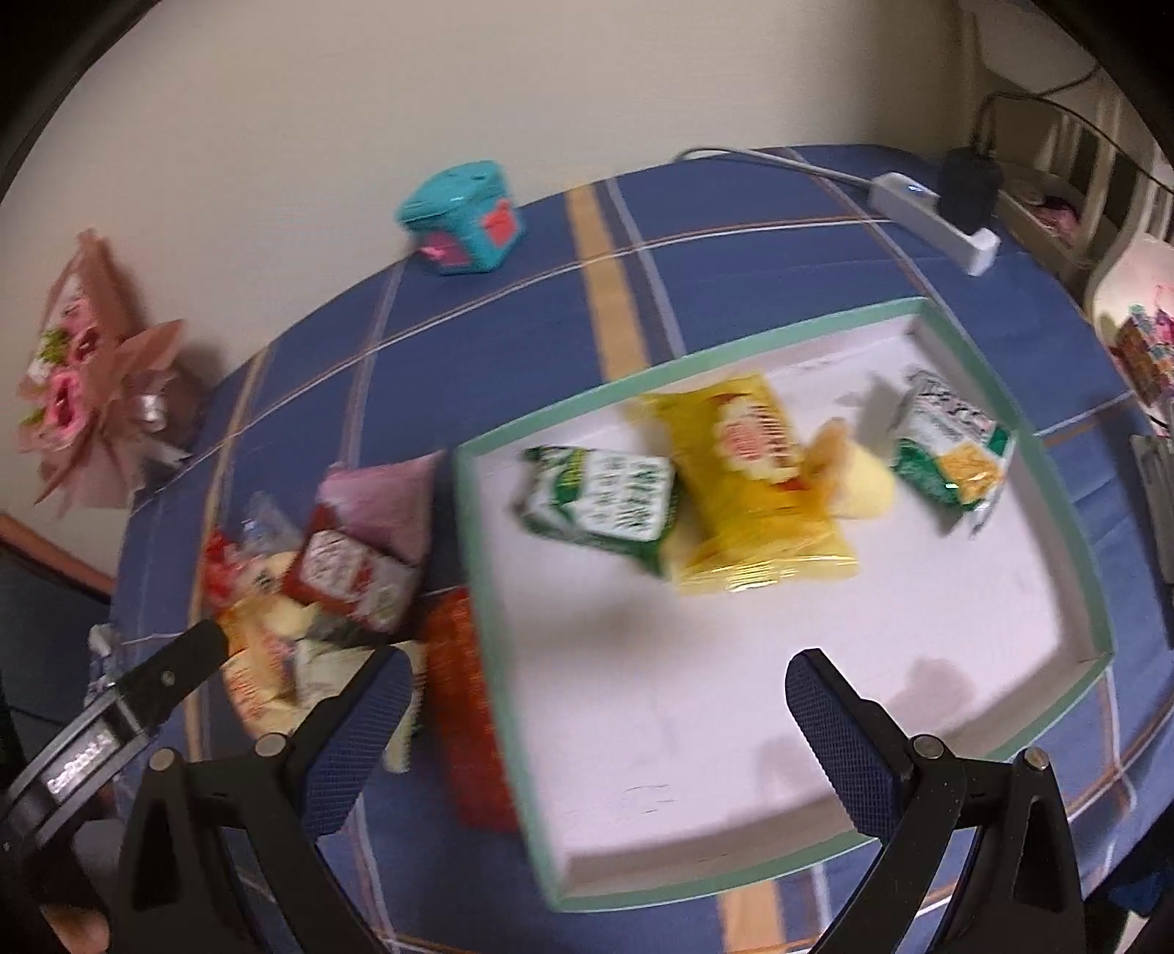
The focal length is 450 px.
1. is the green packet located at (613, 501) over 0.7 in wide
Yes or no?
yes
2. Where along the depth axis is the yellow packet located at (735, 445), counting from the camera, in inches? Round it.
6 in
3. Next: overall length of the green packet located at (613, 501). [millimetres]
68 mm
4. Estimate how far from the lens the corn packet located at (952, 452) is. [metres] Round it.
0.15 m
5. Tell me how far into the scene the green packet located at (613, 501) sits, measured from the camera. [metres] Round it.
0.19 m
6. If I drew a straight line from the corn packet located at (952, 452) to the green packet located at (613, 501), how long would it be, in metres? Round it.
0.16 m
